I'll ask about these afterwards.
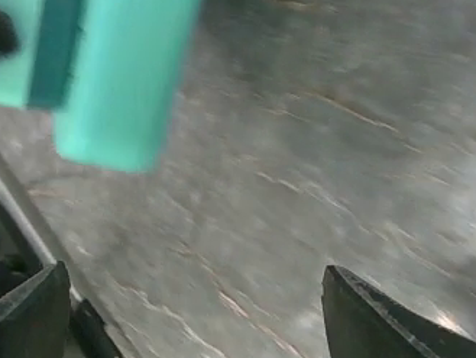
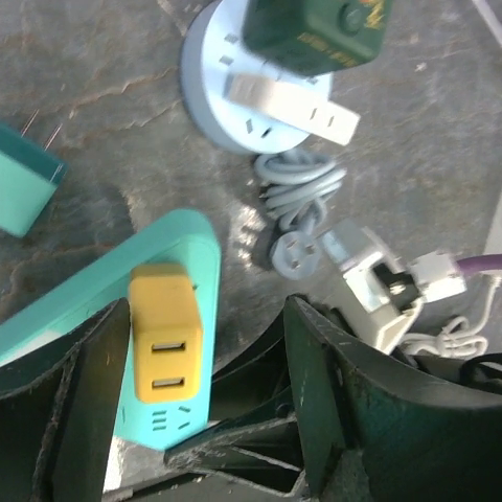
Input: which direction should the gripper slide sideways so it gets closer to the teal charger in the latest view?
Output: left
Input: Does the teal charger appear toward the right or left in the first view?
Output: left
